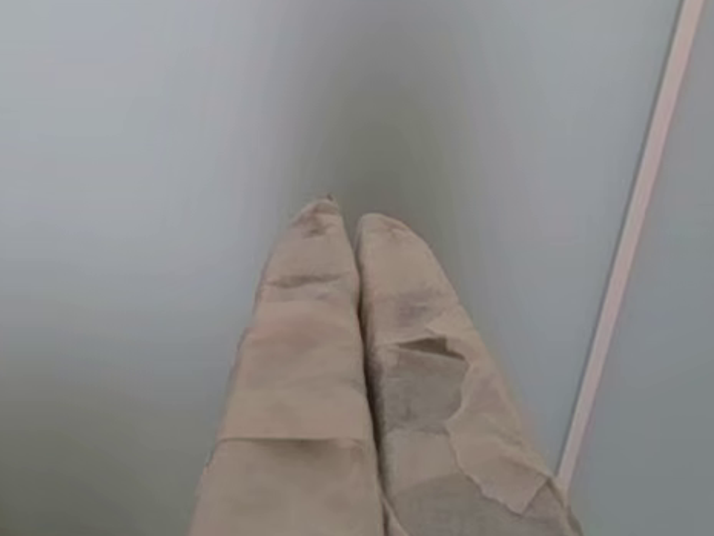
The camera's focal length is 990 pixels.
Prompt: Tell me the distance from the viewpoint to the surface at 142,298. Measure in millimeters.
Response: Close to 717 millimeters.

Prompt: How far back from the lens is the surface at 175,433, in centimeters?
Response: It's 79.3 centimeters away.

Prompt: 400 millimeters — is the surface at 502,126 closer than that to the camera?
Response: no

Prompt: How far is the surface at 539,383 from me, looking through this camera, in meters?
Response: Around 0.754 meters.

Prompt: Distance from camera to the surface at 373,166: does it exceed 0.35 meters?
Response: yes

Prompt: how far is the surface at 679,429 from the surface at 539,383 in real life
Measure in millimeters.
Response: Around 118 millimeters, point to point.

